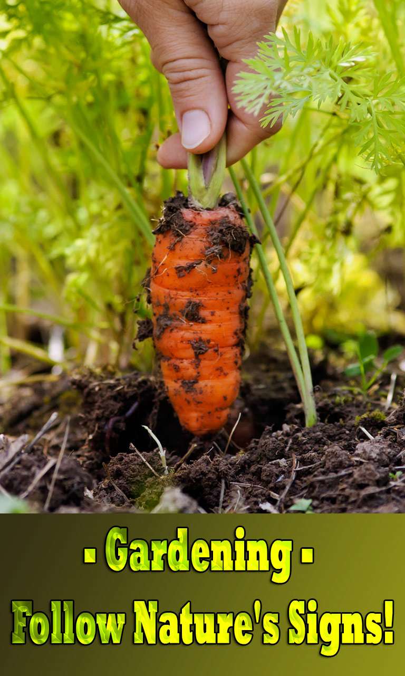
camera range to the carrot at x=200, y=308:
0.45 m
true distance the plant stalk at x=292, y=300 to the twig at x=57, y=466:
0.16 m
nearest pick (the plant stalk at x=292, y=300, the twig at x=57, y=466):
the twig
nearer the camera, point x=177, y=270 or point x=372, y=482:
point x=372, y=482
